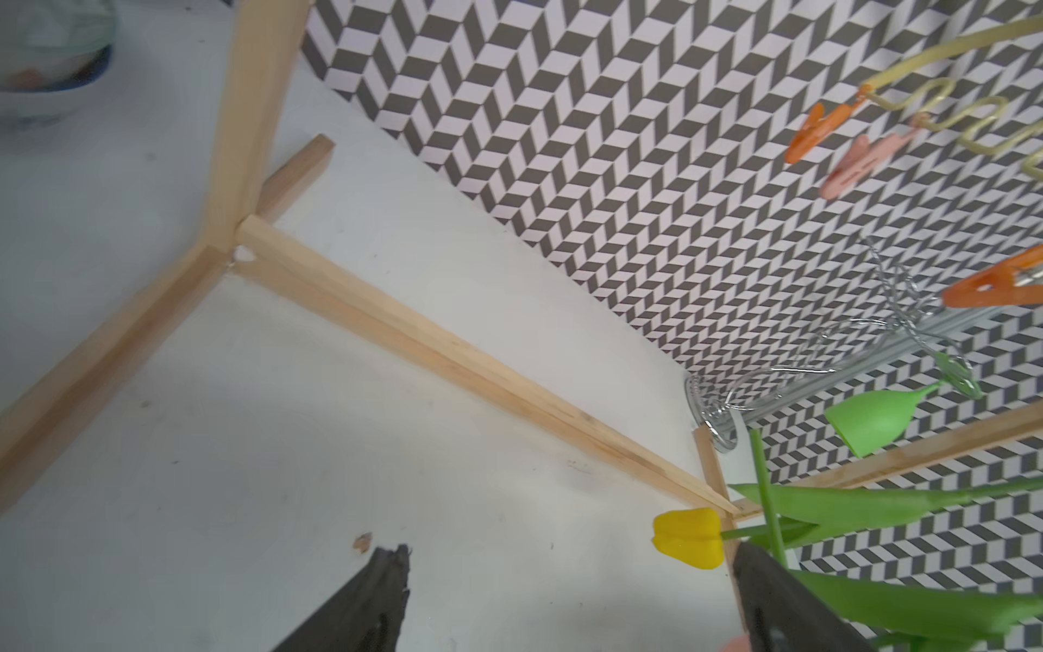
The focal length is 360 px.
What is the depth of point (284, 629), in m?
0.17
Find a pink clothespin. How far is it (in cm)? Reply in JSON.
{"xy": [852, 165], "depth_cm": 46.0}
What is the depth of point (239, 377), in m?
0.20
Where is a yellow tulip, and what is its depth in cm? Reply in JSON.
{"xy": [688, 535], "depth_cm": 23.6}
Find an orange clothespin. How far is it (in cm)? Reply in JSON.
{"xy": [813, 132], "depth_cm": 43.1}
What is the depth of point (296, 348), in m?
0.23
